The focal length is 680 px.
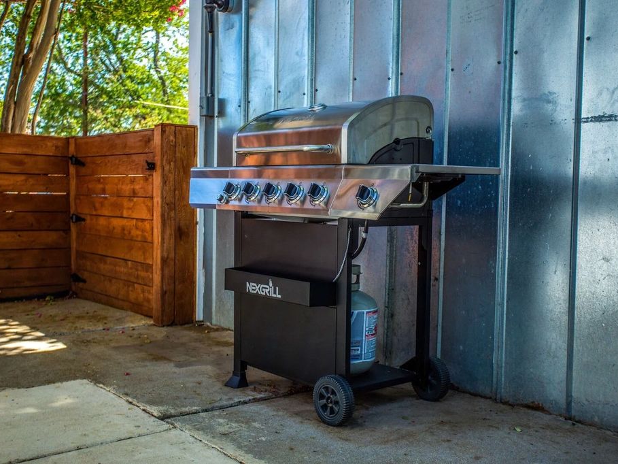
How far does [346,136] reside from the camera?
294cm

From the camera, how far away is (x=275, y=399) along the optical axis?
137 inches

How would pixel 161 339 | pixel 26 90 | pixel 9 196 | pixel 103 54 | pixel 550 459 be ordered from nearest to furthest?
pixel 550 459, pixel 161 339, pixel 9 196, pixel 26 90, pixel 103 54

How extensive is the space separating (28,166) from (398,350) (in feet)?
13.2

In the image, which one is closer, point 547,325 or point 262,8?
point 547,325

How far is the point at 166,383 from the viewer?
3684 mm

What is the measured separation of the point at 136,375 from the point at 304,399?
3.32 ft

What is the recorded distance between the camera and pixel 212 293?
17.7ft

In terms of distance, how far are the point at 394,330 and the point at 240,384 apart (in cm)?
95

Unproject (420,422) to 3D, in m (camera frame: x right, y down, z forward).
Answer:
(0.51, 0.87, 3.13)

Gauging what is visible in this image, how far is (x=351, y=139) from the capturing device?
116 inches

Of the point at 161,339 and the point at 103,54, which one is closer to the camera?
the point at 161,339

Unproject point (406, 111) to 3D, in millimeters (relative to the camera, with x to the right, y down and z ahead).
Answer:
(458, -561, 3181)

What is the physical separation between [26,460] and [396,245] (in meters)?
2.23

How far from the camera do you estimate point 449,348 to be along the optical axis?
3.68 metres

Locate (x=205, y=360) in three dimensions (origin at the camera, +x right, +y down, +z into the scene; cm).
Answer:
(-64, 80, 422)

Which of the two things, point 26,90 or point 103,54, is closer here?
point 26,90

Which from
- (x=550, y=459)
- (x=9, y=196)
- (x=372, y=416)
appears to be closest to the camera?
(x=550, y=459)

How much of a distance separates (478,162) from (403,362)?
1216 millimetres

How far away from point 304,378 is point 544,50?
1932 millimetres

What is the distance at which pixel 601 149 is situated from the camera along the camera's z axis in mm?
3016

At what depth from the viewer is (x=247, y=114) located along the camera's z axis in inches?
201

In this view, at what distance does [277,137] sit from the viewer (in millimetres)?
3303
